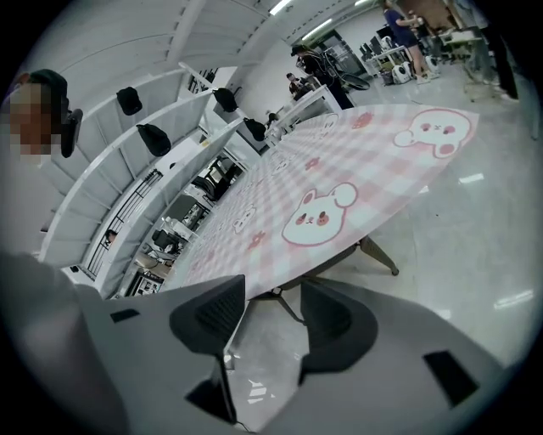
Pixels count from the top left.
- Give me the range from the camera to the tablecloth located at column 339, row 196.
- 11.5 cm
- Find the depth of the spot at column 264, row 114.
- 377.2 cm
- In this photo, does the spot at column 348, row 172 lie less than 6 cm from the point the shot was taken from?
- no
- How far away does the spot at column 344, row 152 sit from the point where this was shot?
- 15.7 cm
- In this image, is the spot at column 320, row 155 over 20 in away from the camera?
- no
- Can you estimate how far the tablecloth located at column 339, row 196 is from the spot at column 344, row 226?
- 3.7 cm
